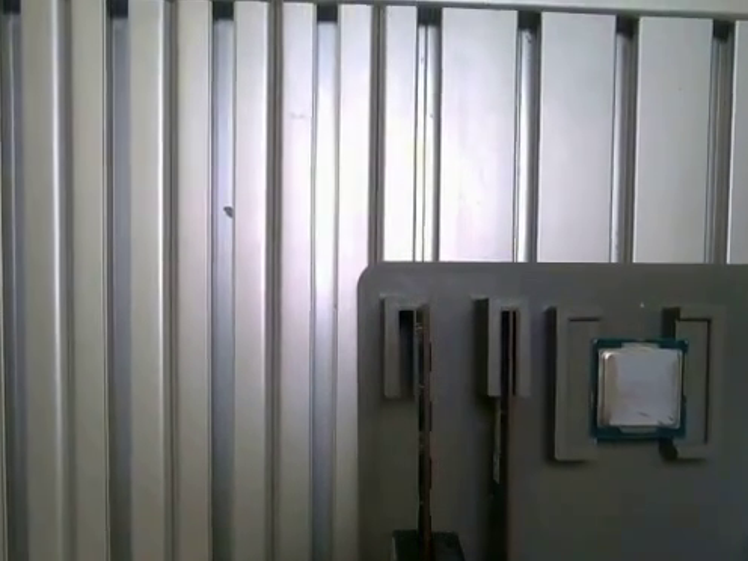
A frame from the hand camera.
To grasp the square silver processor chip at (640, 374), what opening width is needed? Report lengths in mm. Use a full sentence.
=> From the image, the width of the square silver processor chip at (640, 374) is estimated at 32 millimetres.
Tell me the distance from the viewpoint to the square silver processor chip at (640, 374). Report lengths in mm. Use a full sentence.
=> The square silver processor chip at (640, 374) sits 219 millimetres from the camera.
